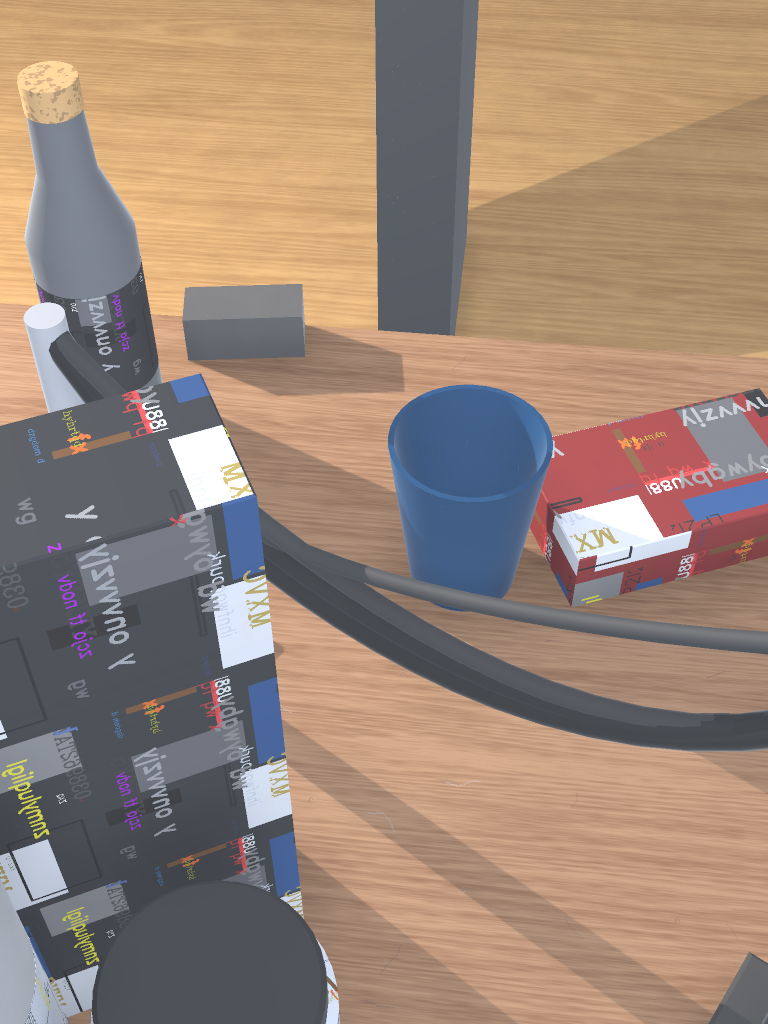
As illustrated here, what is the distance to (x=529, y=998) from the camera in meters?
0.587

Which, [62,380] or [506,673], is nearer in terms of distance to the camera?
[506,673]

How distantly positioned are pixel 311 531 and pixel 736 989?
33.6 cm

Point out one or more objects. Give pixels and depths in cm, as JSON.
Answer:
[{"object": "box", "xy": [656, 497], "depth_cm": 73.0}, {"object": "bottle", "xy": [84, 233], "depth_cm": 70.4}]

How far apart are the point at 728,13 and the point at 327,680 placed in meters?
2.539

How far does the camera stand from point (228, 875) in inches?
21.50

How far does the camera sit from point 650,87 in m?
2.641

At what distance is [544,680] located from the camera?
19.86 inches

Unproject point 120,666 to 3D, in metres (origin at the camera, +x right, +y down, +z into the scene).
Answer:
(-0.083, 0.049, 0.423)

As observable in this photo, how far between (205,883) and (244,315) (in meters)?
0.448

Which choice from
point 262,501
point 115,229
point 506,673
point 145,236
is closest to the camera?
point 506,673

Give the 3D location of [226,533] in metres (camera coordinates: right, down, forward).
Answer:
(-0.047, 0.006, 0.397)

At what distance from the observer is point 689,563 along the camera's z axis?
2.410ft

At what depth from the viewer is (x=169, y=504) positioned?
388 mm

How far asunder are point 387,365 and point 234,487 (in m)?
0.481

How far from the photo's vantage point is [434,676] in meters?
0.539

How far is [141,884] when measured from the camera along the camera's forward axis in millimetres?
525

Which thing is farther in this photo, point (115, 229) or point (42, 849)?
point (115, 229)
